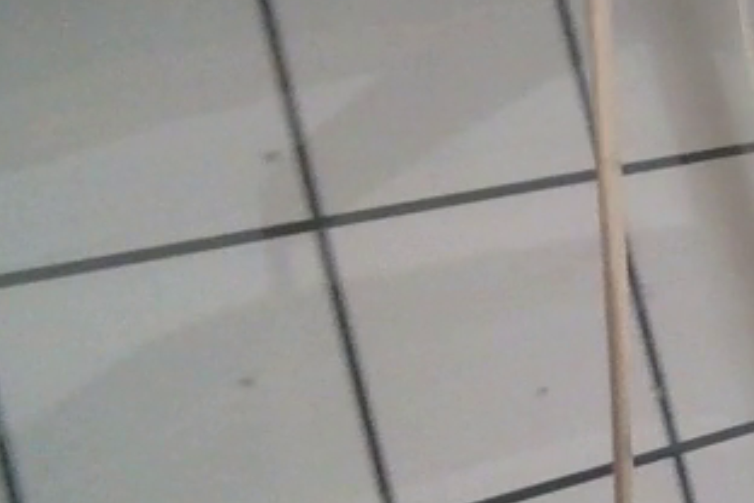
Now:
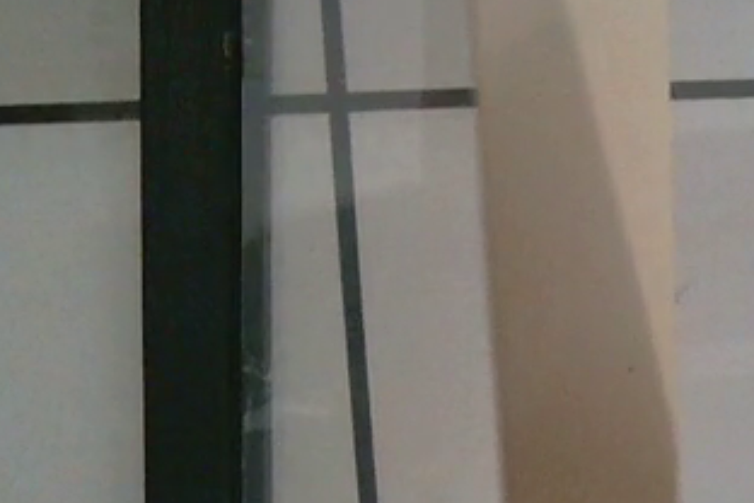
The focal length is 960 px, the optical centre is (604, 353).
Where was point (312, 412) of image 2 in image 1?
out of view
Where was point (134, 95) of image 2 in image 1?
out of view
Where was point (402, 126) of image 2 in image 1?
[16, 296]
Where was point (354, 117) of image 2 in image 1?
out of view
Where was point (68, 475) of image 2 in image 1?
out of view
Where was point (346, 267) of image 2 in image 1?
out of view
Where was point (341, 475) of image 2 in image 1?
out of view
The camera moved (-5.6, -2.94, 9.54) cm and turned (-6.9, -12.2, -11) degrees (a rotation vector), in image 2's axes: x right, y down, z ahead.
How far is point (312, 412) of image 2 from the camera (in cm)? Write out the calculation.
Match in image 1: out of view, so can't triangulate
Estimated depth ≈ 19.8 cm
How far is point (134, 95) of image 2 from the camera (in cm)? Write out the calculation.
Match in image 1: out of view, so can't triangulate
Estimated depth ≈ 19.0 cm
